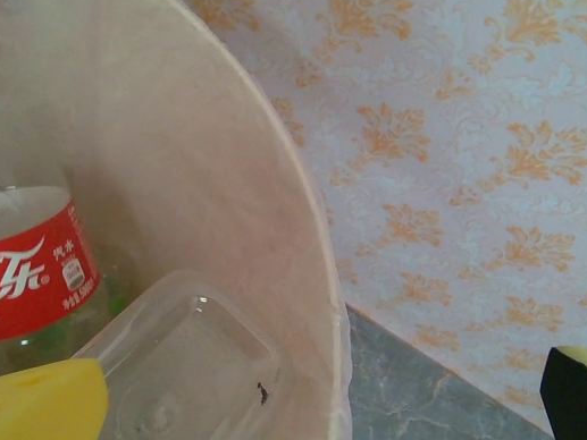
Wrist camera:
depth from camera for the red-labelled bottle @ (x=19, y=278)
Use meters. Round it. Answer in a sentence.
From where the picture was taken, the red-labelled bottle @ (x=19, y=278) is about 0.19 meters away.

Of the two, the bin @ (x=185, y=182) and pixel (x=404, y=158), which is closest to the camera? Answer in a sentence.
Comparing the bin @ (x=185, y=182) and pixel (x=404, y=158), the smaller distance from the camera belongs to the bin @ (x=185, y=182).

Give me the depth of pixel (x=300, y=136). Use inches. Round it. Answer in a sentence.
From the viewpoint of this photo, pixel (x=300, y=136) is 13 inches away.

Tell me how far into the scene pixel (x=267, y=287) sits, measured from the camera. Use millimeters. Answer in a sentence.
Pixel (x=267, y=287) sits 169 millimeters from the camera.

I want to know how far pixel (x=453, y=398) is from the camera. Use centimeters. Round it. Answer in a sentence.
In camera coordinates, pixel (x=453, y=398) has a depth of 52 centimeters.

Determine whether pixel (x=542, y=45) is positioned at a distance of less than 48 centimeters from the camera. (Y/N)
Y

